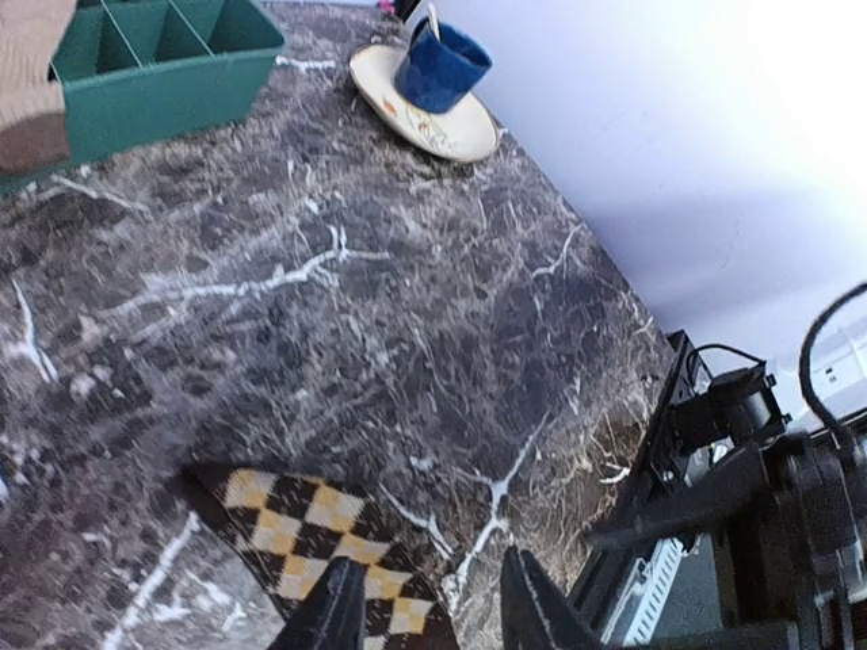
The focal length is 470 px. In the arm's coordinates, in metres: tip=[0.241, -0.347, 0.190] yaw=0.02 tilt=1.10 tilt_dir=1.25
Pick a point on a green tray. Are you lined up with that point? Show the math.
Green tray: pixel (149, 71)
Spot straight below the gripper: (254, 575)
Error right in the image: about -0.151 m
Error up in the image: about 0.262 m
Image right, in the arm's axes = (cos(yaw), sin(yaw)) = (cos(0.02), sin(0.02)) = (1.000, 0.020)
Image up, in the arm's axes = (-sin(yaw), cos(yaw)) = (-0.020, 1.000)
Move = error right * image right + error up * image up = -0.151 * (1.000, 0.020) + 0.262 * (-0.020, 1.000) = (-0.156, 0.259) m
Target = tip + move = (0.241, -0.347) + (-0.156, 0.259) = (0.085, -0.088) m
Length of the move = sqrt((-0.156)^2 + 0.259^2) = 0.302 m
Lined up (within 0.02 m)? 0.302 >= 0.02, so no
